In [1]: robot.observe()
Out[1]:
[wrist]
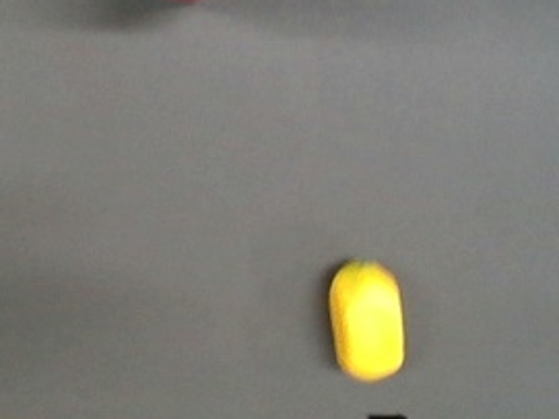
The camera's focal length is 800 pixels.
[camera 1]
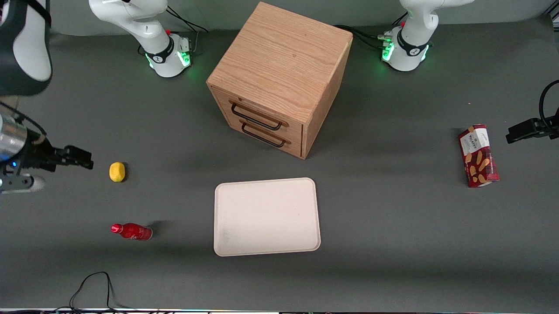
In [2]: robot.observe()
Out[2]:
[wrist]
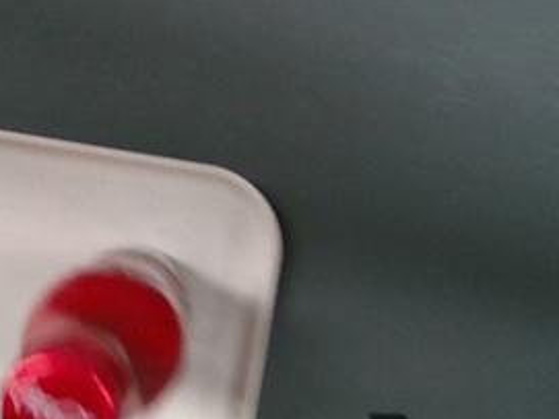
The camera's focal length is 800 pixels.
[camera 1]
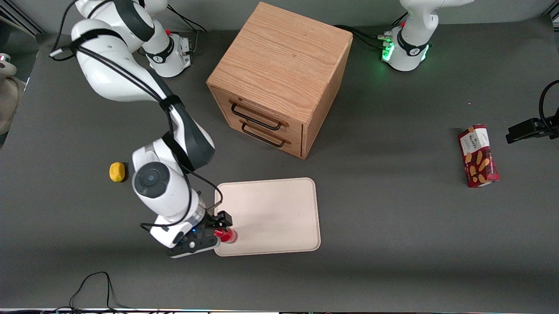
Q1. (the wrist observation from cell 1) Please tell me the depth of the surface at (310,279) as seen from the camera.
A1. Roughly 22.6 inches from the viewpoint.

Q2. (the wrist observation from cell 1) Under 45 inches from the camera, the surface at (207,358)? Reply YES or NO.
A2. YES

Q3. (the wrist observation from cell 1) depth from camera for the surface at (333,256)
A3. Approximately 22.5 inches.

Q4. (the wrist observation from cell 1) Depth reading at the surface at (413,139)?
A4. Maybe 22.1 inches.

